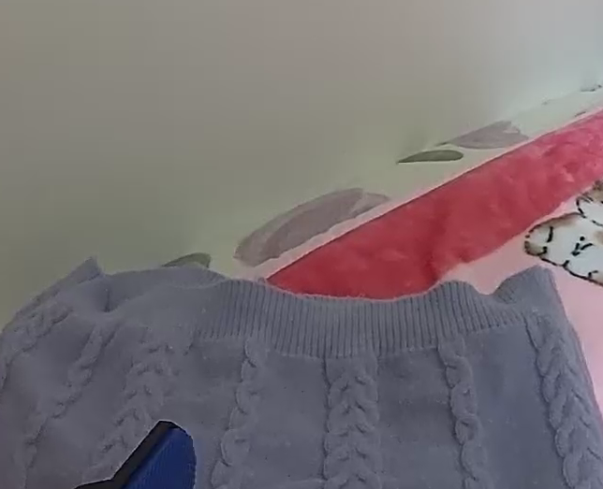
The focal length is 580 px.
Determine whether the spot at pixel (583, 59) is positioned at a distance of less than 500 mm from the camera. (yes/no)
Answer:
no
Determine whether the spot at pixel (303, 21) is positioned at a distance of less than 300 mm from the camera. (yes/no)
Answer:
no
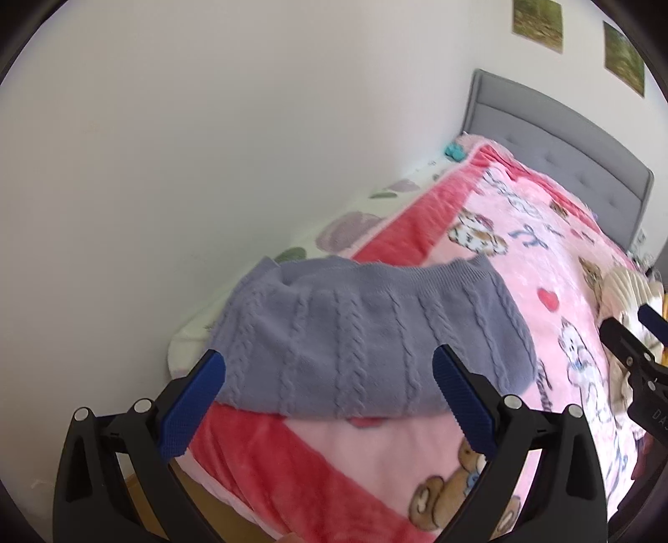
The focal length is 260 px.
Determine whether the spot at pixel (469, 317) is positioned at a distance of less than 600 mm from the camera. (yes/no)
Answer:
yes
Determine whether the spot at pixel (429, 421) is positioned at a distance of less than 430 mm from the camera. (yes/no)
Answer:
yes
